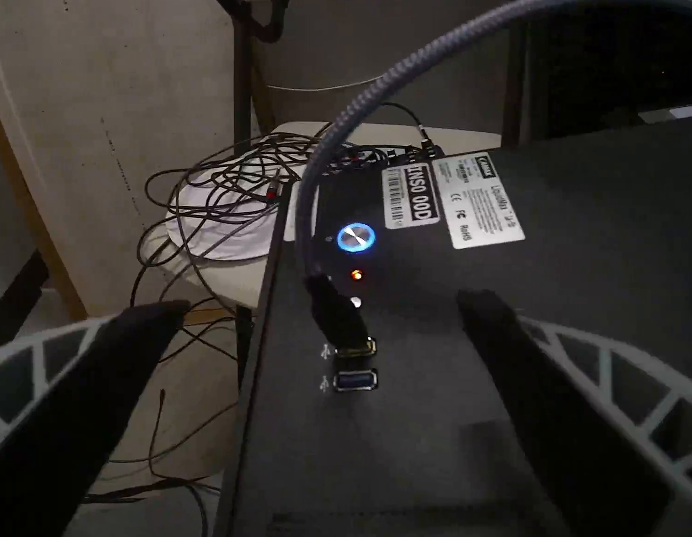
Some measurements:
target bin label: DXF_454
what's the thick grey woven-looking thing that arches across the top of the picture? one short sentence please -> it's a braided cable.
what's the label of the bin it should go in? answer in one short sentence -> it should go in the bin labelled DXF_454.
Can you tell how far the blue round light at [356, 237] is from the camera? Answer in a sentence. -> The blue round light at [356, 237] sits about 21.3cm away.
How far would I have to move to get from the blue round light at [356, 237] to the spot at pixel [13, 265] in a straight line? Answer in a sentence. -> The distance is about 137.5cm.
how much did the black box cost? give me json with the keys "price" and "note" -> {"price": null, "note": "can't tell the price from the photo"}
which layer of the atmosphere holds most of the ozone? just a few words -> the stratosphere
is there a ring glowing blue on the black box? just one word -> yes
